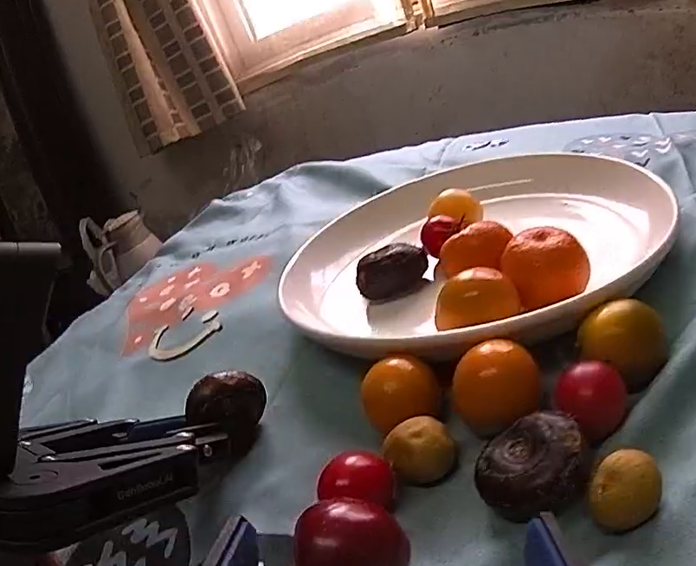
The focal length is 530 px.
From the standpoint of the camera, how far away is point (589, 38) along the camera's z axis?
0.880 m

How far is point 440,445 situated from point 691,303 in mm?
146

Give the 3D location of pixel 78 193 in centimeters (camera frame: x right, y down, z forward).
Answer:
(-84.6, -31.4, 151.8)

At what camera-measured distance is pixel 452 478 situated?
198 millimetres

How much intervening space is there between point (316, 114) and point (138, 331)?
2.977 ft

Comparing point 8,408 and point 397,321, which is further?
point 397,321

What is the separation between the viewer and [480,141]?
596mm

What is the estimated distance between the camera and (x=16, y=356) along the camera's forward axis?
0.152 meters

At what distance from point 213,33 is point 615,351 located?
1.266m

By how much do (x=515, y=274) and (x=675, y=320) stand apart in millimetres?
83

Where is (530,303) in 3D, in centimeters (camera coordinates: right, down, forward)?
(9.0, 0.8, 25.3)

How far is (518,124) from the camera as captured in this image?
1.045m

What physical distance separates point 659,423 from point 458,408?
83mm

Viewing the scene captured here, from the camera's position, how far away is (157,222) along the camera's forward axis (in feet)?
5.446

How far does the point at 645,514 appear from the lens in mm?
141

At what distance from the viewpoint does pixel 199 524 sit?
230 mm

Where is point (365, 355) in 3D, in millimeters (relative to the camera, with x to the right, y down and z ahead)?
(9, 35, 258)

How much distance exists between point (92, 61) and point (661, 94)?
5.027ft

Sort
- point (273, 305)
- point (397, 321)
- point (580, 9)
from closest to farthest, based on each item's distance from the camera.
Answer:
point (397, 321)
point (273, 305)
point (580, 9)

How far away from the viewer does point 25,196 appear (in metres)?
1.582

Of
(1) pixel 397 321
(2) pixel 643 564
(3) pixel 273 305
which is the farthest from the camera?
(3) pixel 273 305

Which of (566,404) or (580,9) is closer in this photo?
(566,404)

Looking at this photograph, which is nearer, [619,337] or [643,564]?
[643,564]
